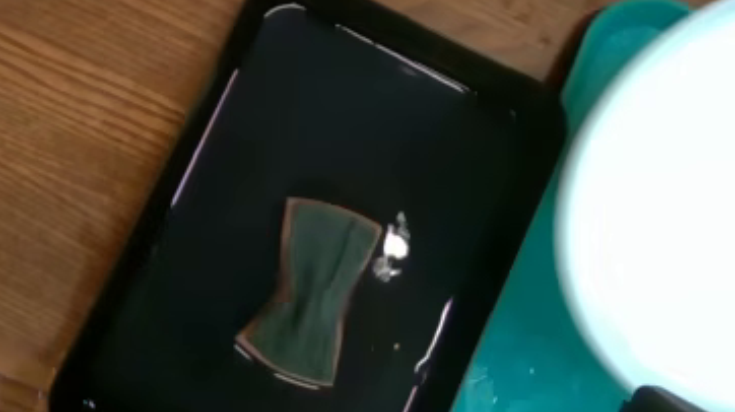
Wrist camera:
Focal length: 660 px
> Work out how far point (449, 102) is from the camera's viewpoint. Measure in centimetres. Return JSON.
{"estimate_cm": 38.8}
> Find the distance between point (228, 27) and the camera. Measure in centimetres. Return JSON.
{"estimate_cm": 37.1}
> Quick one: depth of point (173, 167) (centimetres)? Return JSON.
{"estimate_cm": 34.7}
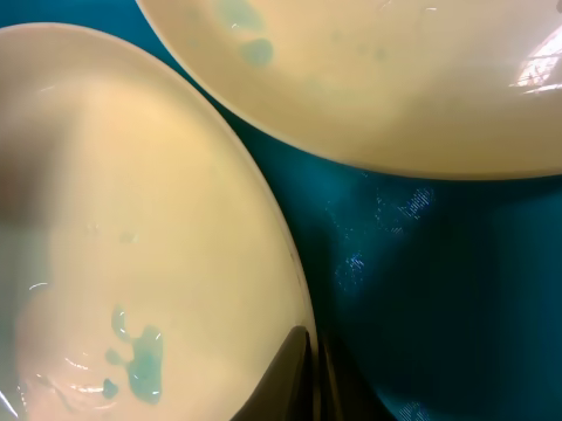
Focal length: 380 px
> Work out how far point (498, 345) is from the camera's viewpoint. Measure in centimetres. Return JSON.
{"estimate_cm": 8.8}
> Find the distance between point (403, 328) and the camera. Measure in centimetres. Return JSON.
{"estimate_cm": 9.7}
> Quick one: depth of point (158, 136) (centimetres)? Return JSON.
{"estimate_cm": 11.9}
